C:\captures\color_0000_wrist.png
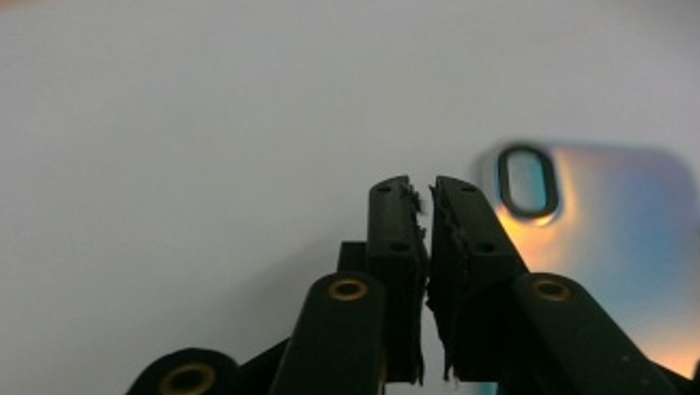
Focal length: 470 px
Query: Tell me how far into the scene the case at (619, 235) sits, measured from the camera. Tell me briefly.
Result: Estimated at 16.2 centimeters.
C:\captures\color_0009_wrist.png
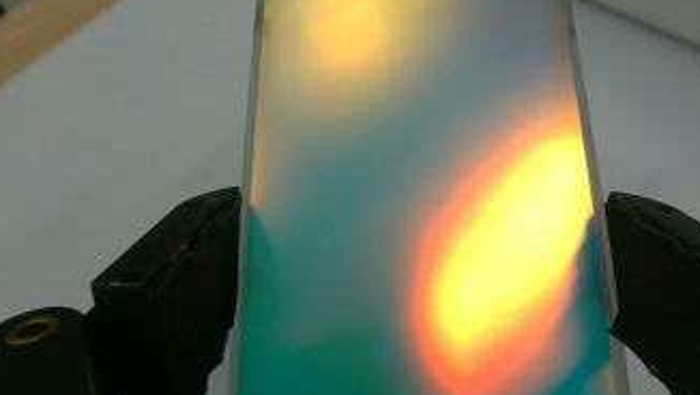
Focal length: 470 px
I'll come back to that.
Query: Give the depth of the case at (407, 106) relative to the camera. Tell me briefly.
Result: It's about 9.2 centimeters away.
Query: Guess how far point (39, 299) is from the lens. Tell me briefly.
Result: Estimated at 21.6 centimeters.
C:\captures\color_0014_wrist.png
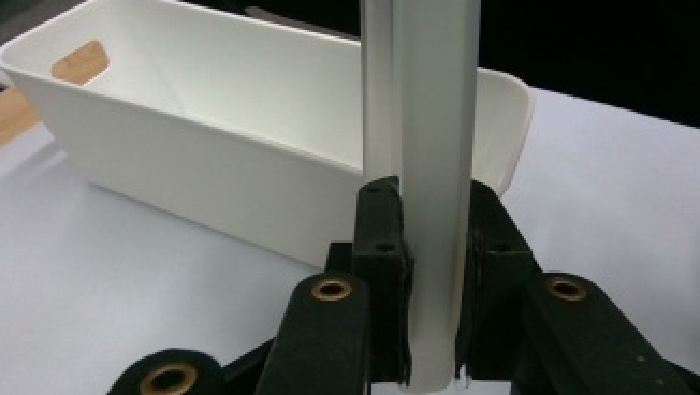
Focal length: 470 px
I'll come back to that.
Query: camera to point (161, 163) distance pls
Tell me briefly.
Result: It's about 25.6 centimeters away.
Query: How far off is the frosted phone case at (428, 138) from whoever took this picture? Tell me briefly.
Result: Around 6.8 centimeters.
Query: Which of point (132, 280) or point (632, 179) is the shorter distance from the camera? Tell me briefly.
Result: Point (132, 280) is closest.
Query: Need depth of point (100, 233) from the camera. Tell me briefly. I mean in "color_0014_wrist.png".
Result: Depth: 29.6 centimeters.
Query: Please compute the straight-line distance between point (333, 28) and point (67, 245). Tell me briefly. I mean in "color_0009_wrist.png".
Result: Estimated: 19.2 centimeters.
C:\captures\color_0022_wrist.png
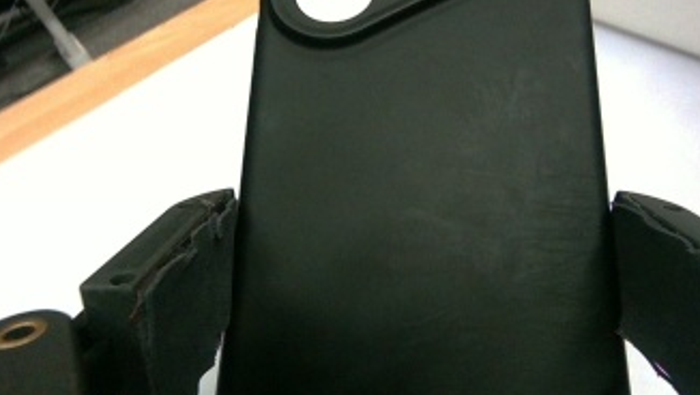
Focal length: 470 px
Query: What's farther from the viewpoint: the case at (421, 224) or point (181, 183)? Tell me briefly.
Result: Point (181, 183) sits farther back.
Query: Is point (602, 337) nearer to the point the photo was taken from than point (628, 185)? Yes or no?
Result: yes
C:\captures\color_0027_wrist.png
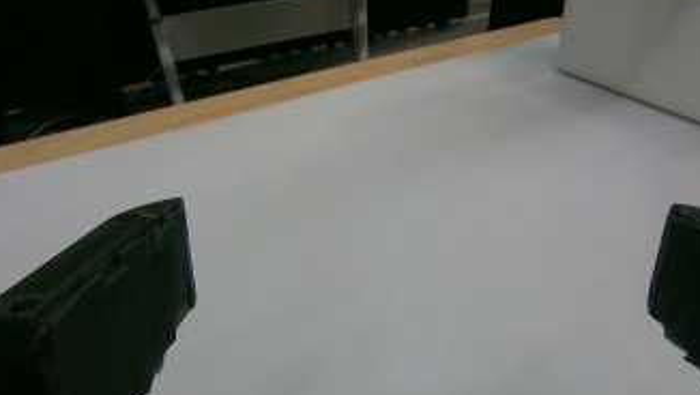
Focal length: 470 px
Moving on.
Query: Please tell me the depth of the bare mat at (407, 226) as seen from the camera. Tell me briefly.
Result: Looks like 28.2 centimeters.
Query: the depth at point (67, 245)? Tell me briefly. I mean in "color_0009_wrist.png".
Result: Maybe 22.7 centimeters.
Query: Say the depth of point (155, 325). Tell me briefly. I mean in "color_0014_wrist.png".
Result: About 25.2 centimeters from the camera.
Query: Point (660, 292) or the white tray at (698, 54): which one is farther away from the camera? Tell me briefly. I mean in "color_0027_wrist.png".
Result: Probably the white tray at (698, 54).
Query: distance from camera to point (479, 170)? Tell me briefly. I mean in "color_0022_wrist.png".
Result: I'd estimate 8.5 centimeters.
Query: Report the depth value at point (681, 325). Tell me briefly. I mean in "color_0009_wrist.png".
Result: Somewhere near 6.8 centimeters.
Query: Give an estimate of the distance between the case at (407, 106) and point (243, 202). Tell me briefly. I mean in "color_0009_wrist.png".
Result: approx 3.7 centimeters
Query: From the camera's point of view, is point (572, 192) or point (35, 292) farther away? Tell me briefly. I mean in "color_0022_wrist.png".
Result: Point (35, 292) is farther.
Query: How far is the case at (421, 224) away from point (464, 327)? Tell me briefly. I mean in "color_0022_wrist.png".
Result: Close to 2.0 centimeters.
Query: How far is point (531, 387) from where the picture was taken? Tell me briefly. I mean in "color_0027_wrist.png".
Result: Approximately 19.2 centimeters.
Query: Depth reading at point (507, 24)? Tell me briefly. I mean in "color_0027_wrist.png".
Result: 153.5 centimeters or so.
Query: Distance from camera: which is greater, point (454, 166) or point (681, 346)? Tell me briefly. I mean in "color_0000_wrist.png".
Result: Point (454, 166) is more distant.
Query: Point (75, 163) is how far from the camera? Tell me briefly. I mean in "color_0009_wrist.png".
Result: 24.8 centimeters.
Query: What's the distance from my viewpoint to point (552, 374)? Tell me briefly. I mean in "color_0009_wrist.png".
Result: It's roughly 7.9 centimeters from the lens.
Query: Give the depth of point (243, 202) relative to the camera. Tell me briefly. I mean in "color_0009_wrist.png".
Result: It's roughly 9.2 centimeters from the lens.
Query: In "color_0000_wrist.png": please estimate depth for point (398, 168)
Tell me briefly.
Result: That's 18.0 centimeters.
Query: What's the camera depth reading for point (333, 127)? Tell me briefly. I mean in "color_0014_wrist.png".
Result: It's 30.3 centimeters away.
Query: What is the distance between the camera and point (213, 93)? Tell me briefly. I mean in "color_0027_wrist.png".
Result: Estimated at 198.0 centimeters.
